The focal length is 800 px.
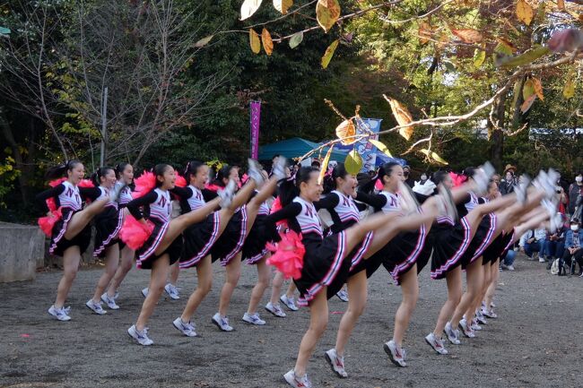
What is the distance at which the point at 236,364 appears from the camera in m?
6.80

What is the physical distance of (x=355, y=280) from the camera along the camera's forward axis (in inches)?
258

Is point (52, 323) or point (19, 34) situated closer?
point (52, 323)

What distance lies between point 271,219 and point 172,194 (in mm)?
2250

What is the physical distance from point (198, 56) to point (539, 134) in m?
13.5

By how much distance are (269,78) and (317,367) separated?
48.8 feet

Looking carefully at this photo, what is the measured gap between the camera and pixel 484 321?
966 cm

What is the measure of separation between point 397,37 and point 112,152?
1523 centimetres

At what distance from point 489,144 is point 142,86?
17.0 metres

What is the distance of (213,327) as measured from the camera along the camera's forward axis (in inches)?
338

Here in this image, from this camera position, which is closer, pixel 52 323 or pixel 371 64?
pixel 52 323

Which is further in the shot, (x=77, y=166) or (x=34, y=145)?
(x=34, y=145)

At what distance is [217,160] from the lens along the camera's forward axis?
715 inches

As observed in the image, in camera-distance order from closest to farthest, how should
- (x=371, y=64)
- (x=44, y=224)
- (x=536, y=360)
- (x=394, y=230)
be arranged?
1. (x=394, y=230)
2. (x=536, y=360)
3. (x=44, y=224)
4. (x=371, y=64)

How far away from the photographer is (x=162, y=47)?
14531 mm

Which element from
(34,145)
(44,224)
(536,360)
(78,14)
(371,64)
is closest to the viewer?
(536,360)

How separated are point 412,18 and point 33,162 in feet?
48.9

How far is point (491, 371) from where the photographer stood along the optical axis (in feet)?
22.8

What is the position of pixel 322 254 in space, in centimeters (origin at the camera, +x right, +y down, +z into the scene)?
(23, 45, 596)

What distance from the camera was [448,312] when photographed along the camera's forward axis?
25.3 feet

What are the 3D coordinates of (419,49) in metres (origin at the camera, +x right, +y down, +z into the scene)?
(3.53, -3.98, 22.03)

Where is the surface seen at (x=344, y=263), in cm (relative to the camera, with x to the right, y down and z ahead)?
(41, 53, 608)

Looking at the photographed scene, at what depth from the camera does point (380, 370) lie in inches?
268
